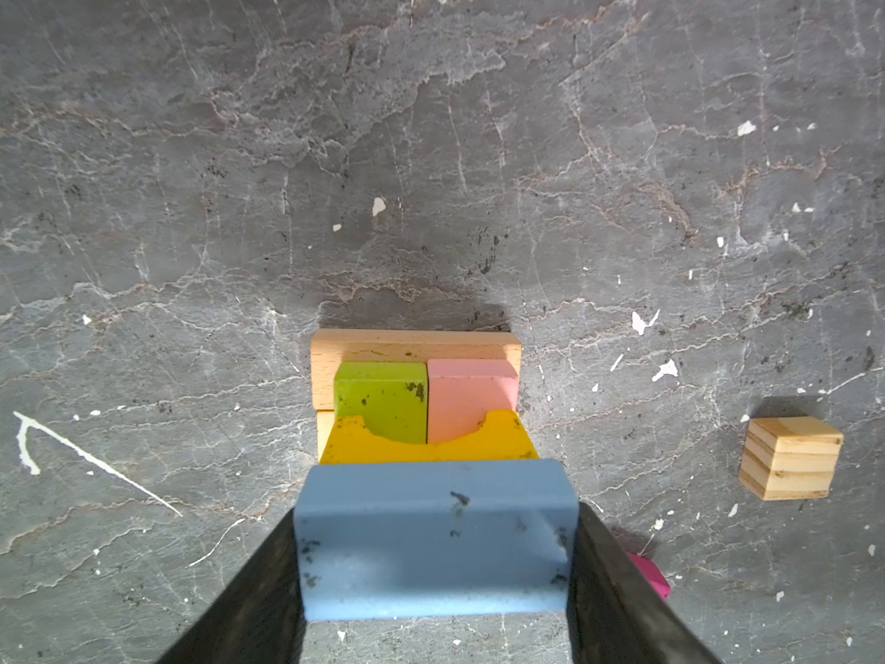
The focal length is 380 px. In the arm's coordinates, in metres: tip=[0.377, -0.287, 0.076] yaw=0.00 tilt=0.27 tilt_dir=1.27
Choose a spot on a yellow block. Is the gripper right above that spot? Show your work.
Yellow block: pixel (499, 441)
Where the gripper would land: (436, 534)
Error right in the image ≈ 0.019 m
Error up in the image ≈ 0.013 m
Image right, in the arm's axes = (cos(yaw), sin(yaw)) = (cos(0.00), sin(0.00)) = (1.000, 0.000)
Image up, in the arm's axes = (-sin(yaw), cos(yaw)) = (0.000, 1.000)
Move = error right × image right + error up × image up = 0.019 × (1.000, 0.000) + 0.013 × (0.000, 1.000) = (0.019, 0.013) m
Goal = tip + move = (0.377, -0.287) + (0.019, 0.013) = (0.396, -0.274) m
Distance to move = √(0.019² + 0.013²) = 0.023 m
Lined up (within 0.02 m)? 0.023 ≥ 0.02, so no
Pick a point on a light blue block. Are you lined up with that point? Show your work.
Light blue block: pixel (434, 538)
Where the gripper would land: (436, 534)
Error right in the image ≈ -0.002 m
Error up in the image ≈ 0.007 m
Image right, in the arm's axes = (cos(yaw), sin(yaw)) = (cos(0.00), sin(0.00)) = (1.000, 0.000)
Image up, in the arm's axes = (-sin(yaw), cos(yaw)) = (0.000, 1.000)
Move = error right × image right + error up × image up = -0.002 × (1.000, 0.000) + 0.007 × (0.000, 1.000) = (-0.002, 0.007) m
Goal = tip + move = (0.377, -0.287) + (-0.002, 0.007) = (0.375, -0.280) m
Distance to move = √((-0.002)² + 0.007²) = 0.007 m
Lined up (within 0.02 m)? 0.007 < 0.02, so yes
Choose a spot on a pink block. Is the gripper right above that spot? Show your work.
Pink block: pixel (472, 386)
Where the gripper would land: (436, 534)
Error right in the image ≈ 0.014 m
Error up in the image ≈ 0.022 m
Image right, in the arm's axes = (cos(yaw), sin(yaw)) = (cos(0.00), sin(0.00)) = (1.000, 0.000)
Image up, in the arm's axes = (-sin(yaw), cos(yaw)) = (0.000, 1.000)
Move = error right × image right + error up × image up = 0.014 × (1.000, 0.000) + 0.022 × (0.000, 1.000) = (0.014, 0.022) m
Goal = tip + move = (0.377, -0.287) + (0.014, 0.022) = (0.391, -0.265) m
Distance to move = √(0.014² + 0.022²) = 0.026 m
Lined up (within 0.02 m)? 0.026 ≥ 0.02, so no
